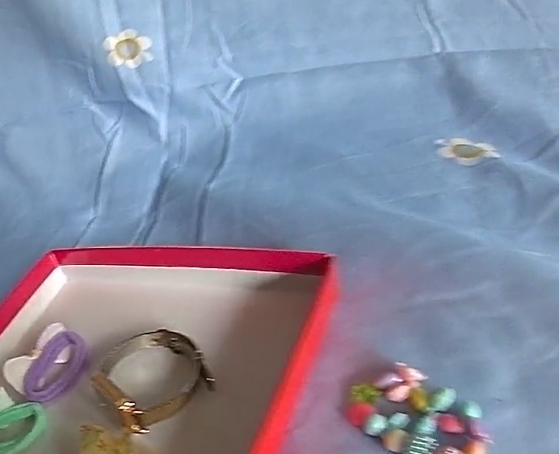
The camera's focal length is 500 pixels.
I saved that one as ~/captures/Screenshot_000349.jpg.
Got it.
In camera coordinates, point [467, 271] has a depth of 9.5 inches.
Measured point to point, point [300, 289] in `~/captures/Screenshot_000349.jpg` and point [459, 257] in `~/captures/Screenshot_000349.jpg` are 3.4 inches apart.
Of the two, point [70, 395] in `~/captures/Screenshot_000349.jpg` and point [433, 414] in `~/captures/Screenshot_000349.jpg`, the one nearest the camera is point [433, 414] in `~/captures/Screenshot_000349.jpg`.
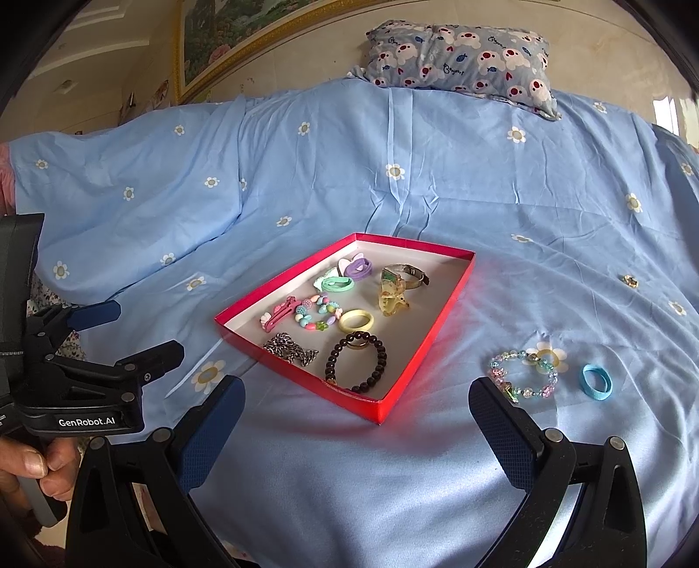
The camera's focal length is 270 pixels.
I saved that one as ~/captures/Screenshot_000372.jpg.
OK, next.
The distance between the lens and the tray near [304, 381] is 7.6 inches.
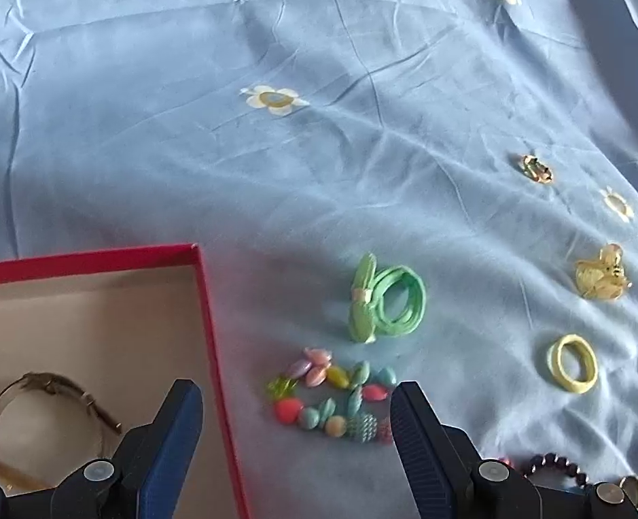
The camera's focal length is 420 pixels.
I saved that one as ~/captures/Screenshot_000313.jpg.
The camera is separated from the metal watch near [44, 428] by 5.6 inches.
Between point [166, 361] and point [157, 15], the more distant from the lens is point [157, 15].
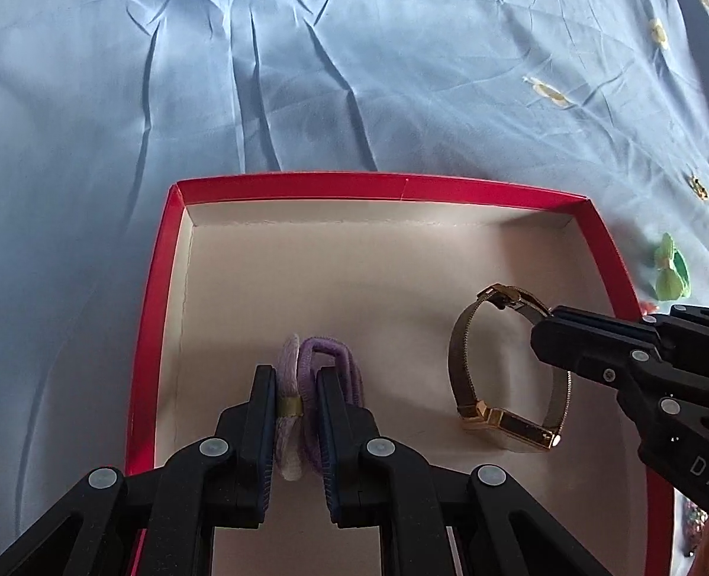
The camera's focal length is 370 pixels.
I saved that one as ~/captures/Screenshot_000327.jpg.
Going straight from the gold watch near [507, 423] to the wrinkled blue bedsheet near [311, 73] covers 9.0 inches.
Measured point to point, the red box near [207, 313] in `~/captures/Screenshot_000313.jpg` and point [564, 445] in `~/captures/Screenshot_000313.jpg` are 7.7 inches apart.
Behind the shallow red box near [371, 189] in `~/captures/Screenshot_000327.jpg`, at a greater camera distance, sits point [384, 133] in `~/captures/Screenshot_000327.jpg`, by 1.7 inches.
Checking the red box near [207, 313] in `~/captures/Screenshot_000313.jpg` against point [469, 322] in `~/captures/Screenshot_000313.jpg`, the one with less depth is the red box near [207, 313] in `~/captures/Screenshot_000313.jpg`.
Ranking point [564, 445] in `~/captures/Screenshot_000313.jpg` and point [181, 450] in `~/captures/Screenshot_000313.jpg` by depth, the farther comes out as point [564, 445] in `~/captures/Screenshot_000313.jpg`.
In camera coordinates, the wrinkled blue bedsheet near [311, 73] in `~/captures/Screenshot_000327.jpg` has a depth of 8.4 inches.
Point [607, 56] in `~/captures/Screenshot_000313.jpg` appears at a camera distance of 16.8 inches.
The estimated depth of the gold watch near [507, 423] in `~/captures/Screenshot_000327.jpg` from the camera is 4.3 inches.
